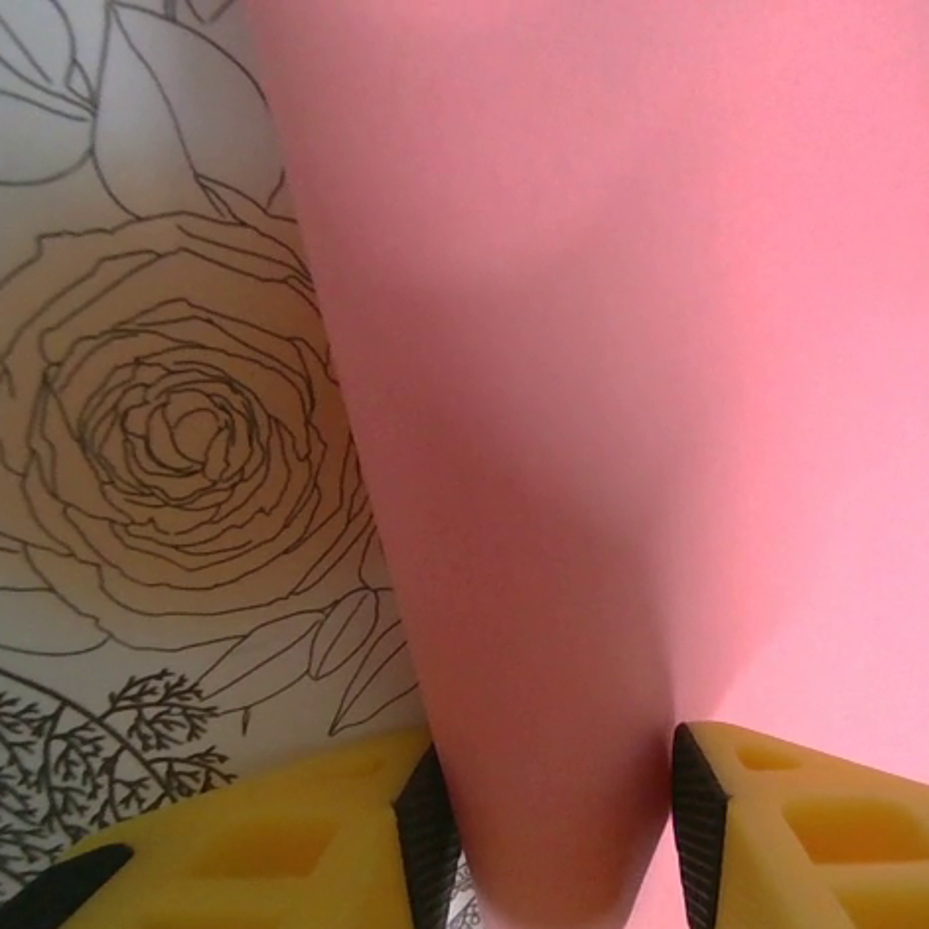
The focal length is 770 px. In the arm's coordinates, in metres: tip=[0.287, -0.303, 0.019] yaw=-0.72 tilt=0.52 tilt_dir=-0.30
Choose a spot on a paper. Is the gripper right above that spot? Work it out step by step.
Paper: at (640, 395)
Going straight down, the gripper lands at: (561, 755)
Error right in the picture ≈ 0.010 m
Error up in the picture ≈ 0.043 m
Picture right, in the arm's axes = (cos(yaw), sin(yaw)) = (cos(-0.72), sin(-0.72)) = (0.752, -0.659)
Picture up, in the arm's axes = (-sin(yaw), cos(yaw)) = (0.659, 0.752)
Move = error right * picture right + error up * picture up = 0.010 * (0.752, -0.659) + 0.043 * (0.659, 0.752) = (0.036, 0.026) m
New position = tip + move = (0.287, -0.303) + (0.036, 0.026) = (0.323, -0.277) m
Distance to move = sqrt(0.036^2 + 0.026^2) = 0.044 m
Lined up (within 0.02 m)? 0.044 >= 0.02, so no
